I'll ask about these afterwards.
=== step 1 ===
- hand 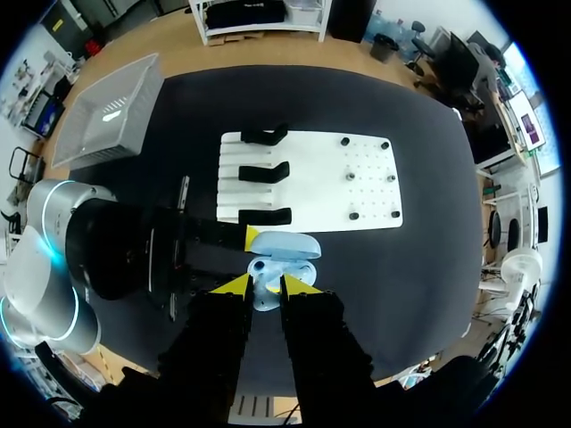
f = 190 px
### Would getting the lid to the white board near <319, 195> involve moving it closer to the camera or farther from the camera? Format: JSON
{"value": "farther"}

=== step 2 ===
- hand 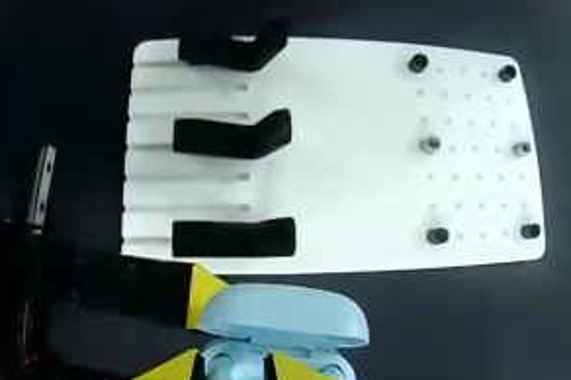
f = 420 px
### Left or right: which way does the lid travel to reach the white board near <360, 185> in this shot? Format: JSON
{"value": "right"}

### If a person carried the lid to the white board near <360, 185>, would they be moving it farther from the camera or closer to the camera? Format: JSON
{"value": "farther"}

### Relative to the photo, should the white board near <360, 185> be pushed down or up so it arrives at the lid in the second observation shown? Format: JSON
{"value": "down"}

